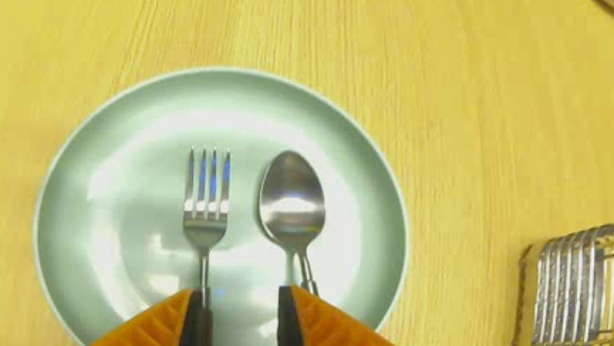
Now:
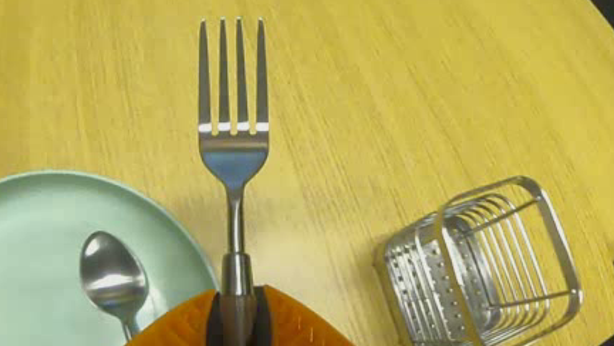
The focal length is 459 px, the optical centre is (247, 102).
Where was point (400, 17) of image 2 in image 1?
[584, 47]
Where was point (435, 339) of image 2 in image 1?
[555, 344]
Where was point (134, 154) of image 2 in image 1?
[343, 88]
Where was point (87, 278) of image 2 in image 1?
[265, 196]
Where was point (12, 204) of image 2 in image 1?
[208, 96]
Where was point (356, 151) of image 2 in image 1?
[531, 152]
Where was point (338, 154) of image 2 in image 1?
[518, 149]
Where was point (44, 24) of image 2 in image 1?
out of view
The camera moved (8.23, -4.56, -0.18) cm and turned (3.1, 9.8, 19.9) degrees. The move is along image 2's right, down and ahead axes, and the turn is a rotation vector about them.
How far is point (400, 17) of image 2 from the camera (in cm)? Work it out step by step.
Same point in image 1: (584, 47)
Lens distortion: too large to triangulate
Estimated depth ≈ 40.5 cm
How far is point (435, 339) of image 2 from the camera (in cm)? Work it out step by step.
Same point in image 1: (555, 344)
Lens distortion: too large to triangulate
Estimated depth ≈ 20.2 cm
